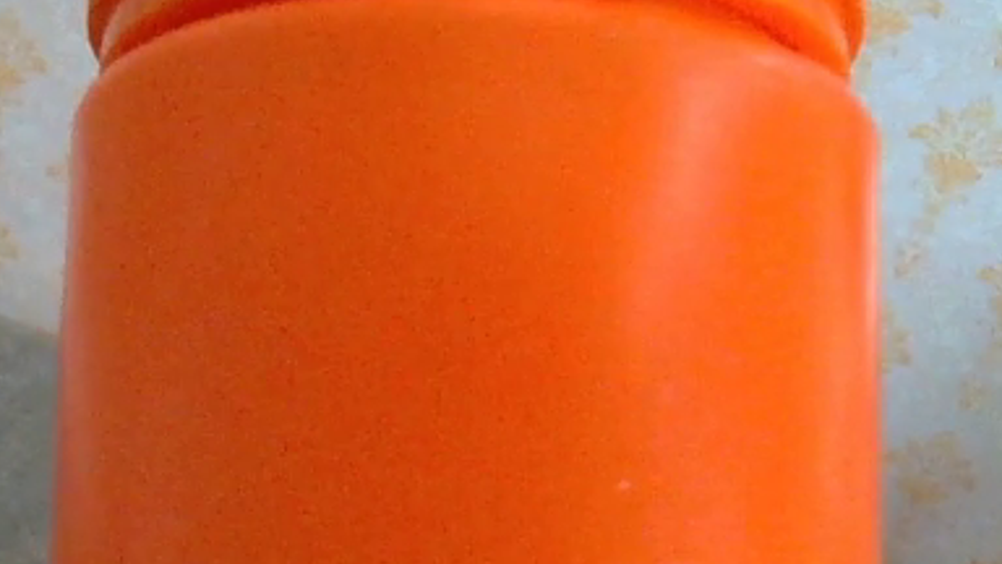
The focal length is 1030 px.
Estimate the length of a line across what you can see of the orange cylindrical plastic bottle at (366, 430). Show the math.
True span ≈ 4.8 cm
Endpoints: (63, 430), (875, 430)
Span in the image = 875 - 63 = 812 px
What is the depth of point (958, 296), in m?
0.61
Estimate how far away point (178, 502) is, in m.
0.05
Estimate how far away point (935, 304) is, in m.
0.61
